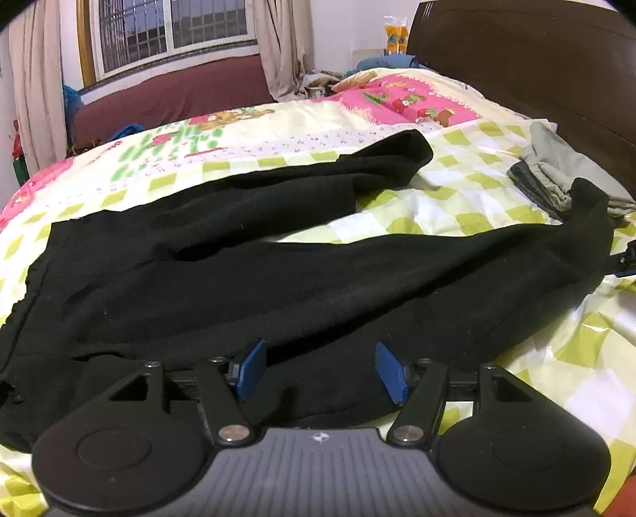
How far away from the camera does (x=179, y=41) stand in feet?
5.034

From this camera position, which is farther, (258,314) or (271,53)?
(271,53)

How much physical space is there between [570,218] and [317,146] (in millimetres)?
521

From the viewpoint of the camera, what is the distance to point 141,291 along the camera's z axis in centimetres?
24.2

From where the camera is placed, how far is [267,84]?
5.764ft

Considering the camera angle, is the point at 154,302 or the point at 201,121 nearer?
the point at 154,302

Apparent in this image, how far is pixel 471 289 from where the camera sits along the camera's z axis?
0.241 metres

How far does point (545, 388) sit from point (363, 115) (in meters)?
0.810

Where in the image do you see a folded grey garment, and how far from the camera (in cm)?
(557, 166), 36.1 cm

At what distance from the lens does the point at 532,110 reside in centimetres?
65.5

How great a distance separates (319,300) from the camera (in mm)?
232

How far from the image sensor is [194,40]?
61.69 inches

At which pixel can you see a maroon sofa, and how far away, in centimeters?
(171,95), 160.5 centimeters

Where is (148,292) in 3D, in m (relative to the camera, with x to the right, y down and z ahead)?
(-0.158, 0.016, 0.243)

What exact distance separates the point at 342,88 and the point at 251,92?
986 mm

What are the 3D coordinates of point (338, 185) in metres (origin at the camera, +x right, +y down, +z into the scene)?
(0.024, -0.110, 0.351)

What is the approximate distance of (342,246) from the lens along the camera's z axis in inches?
11.87

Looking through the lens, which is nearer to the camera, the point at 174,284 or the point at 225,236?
the point at 174,284

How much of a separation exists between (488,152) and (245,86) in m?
1.814

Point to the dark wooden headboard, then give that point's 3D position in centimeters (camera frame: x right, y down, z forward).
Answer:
[516, 59], at (67.2, -73.4, 62.5)
